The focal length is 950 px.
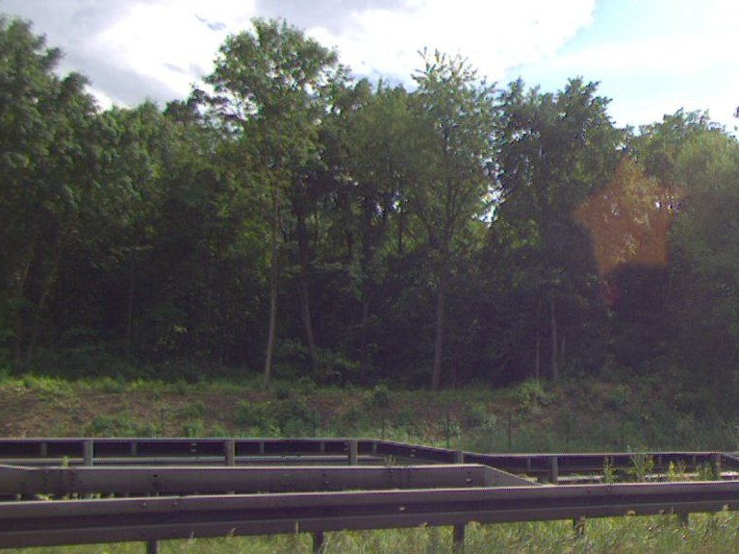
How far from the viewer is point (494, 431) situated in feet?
123

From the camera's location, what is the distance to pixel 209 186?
51.4 meters

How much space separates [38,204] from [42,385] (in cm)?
1972

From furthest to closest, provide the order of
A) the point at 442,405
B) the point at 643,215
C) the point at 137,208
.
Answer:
1. the point at 137,208
2. the point at 643,215
3. the point at 442,405

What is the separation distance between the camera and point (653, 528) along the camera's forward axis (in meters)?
8.73

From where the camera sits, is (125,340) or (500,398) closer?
(500,398)

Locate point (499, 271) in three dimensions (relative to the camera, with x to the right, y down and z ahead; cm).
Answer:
(648, -27, 4687)

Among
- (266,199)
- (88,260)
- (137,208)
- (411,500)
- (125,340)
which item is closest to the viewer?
(411,500)

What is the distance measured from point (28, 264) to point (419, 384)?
2483 cm

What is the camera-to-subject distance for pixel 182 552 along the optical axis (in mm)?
7673

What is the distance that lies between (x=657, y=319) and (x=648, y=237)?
5433 millimetres

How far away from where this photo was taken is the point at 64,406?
35.7 m

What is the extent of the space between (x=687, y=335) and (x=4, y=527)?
4519 centimetres

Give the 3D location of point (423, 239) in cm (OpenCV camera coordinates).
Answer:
(314, -202, 5357)

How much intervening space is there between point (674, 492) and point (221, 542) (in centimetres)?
442

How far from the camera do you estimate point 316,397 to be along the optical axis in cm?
3864

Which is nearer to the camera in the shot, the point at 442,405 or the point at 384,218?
the point at 442,405

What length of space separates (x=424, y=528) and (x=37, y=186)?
4130 centimetres

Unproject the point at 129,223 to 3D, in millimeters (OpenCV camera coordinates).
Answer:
(-12265, -2519, 52850)

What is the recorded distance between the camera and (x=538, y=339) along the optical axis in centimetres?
5032

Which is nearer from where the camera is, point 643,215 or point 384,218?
point 643,215

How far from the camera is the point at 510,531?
28.4 ft

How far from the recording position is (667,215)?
165 feet
